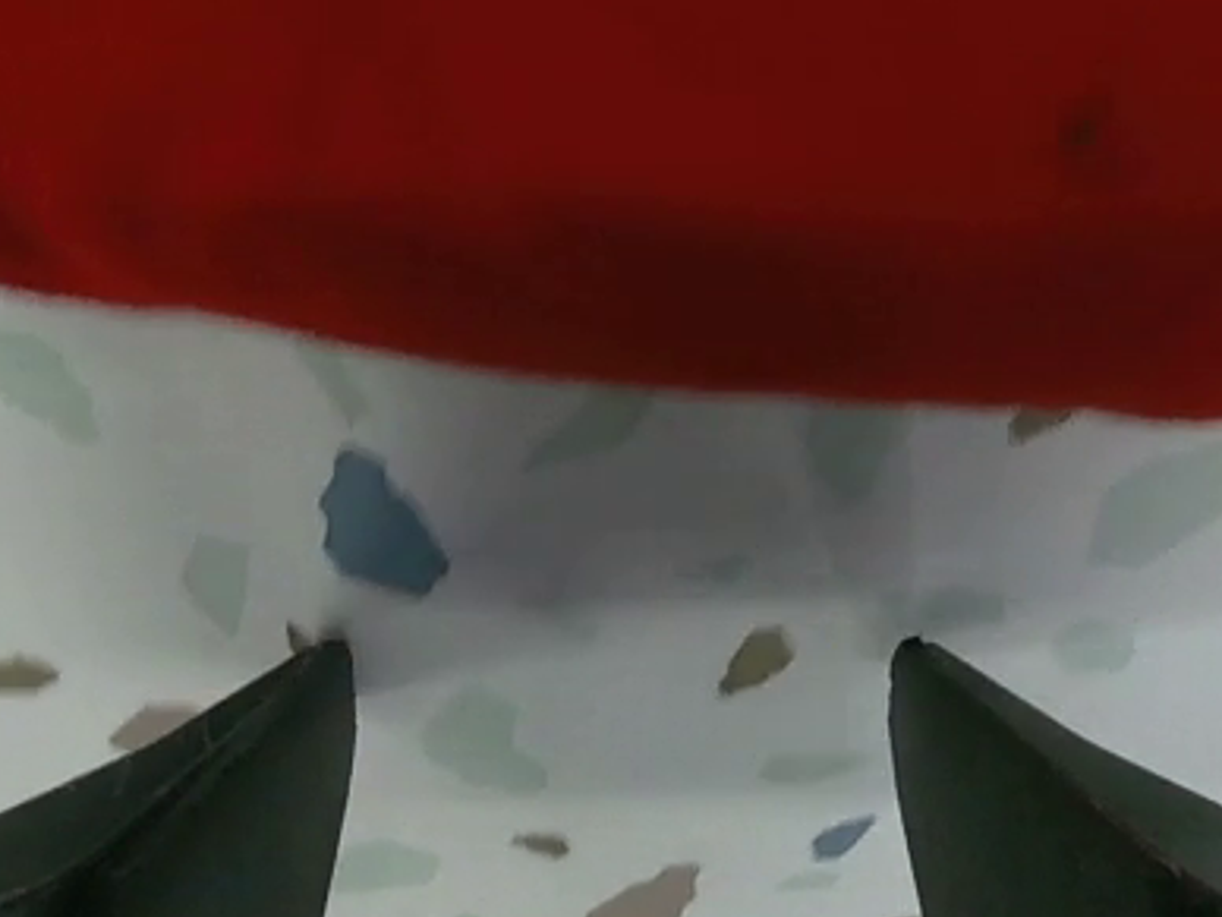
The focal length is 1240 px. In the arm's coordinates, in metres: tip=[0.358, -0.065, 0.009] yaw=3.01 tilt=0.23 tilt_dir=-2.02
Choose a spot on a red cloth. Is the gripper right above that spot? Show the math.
Red cloth: at (1028, 7)
Spot straight below the gripper: (616, 647)
Offset right in the image ≈ 0.032 m
Offset up in the image ≈ 0.078 m
Image right, in the arm's axes = (cos(yaw), sin(yaw)) = (cos(3.01), sin(3.01)) = (-0.991, 0.131)
Image up, in the arm's axes = (-sin(yaw), cos(yaw)) = (-0.131, -0.991)
Move = offset right × image right + offset up × image up = 0.032 × (-0.991, 0.131) + 0.078 × (-0.131, -0.991) = (-0.042, -0.073) m
Target = tip + move = (0.358, -0.065) + (-0.042, -0.073) = (0.316, -0.138) m
Distance to move = √((-0.042)² + (-0.073)²) = 0.084 m
Lined up (within 0.02 m)? 0.084 ≥ 0.02, so no
